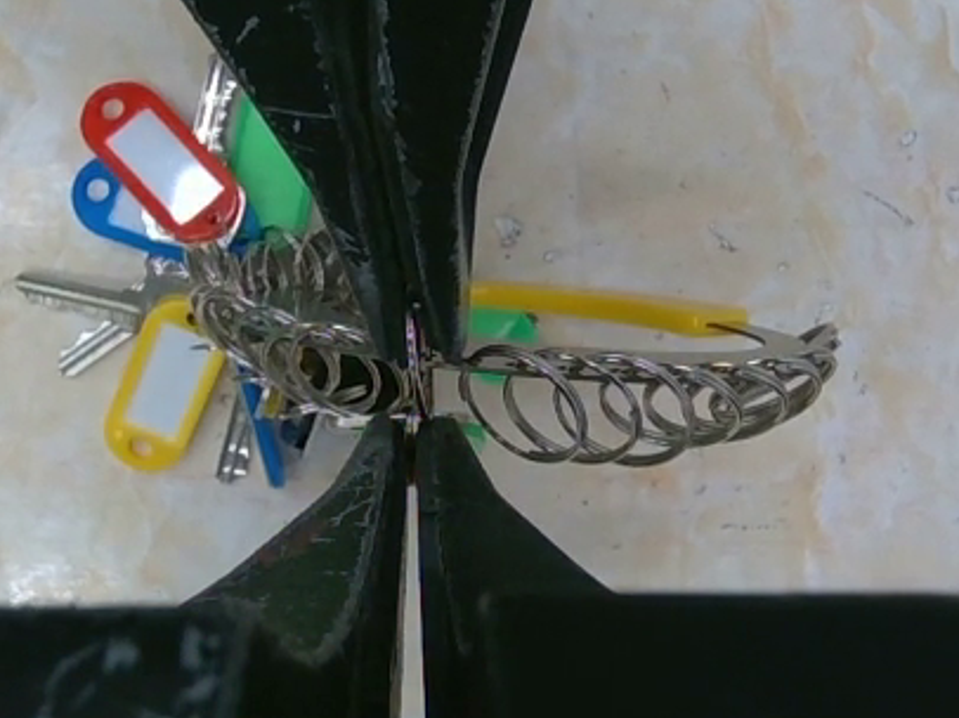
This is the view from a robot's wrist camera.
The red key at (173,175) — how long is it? 4.9 cm
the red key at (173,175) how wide 2.2 cm
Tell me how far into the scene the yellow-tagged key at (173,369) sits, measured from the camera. 24.2 cm
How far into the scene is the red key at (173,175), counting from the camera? 23.7 cm
